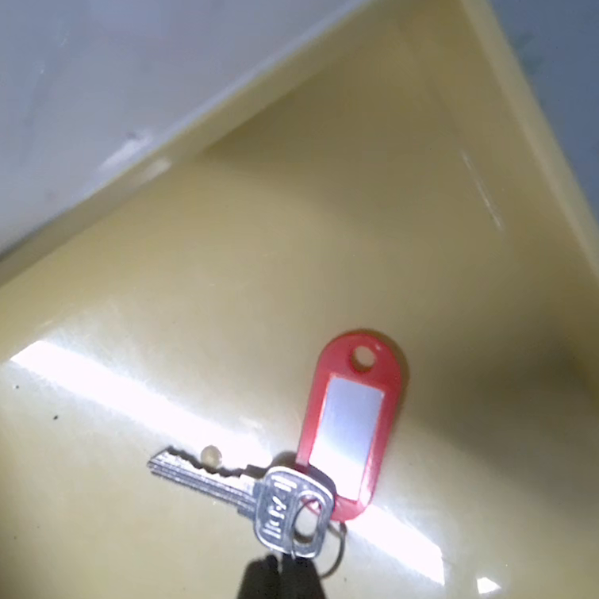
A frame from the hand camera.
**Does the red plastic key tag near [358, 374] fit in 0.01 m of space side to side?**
No.

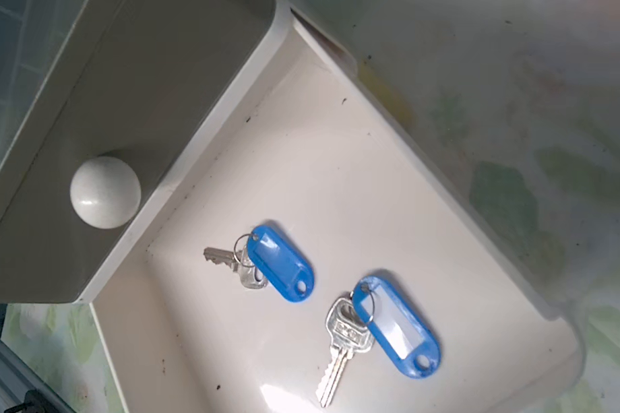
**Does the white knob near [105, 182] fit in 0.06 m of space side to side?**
Yes.

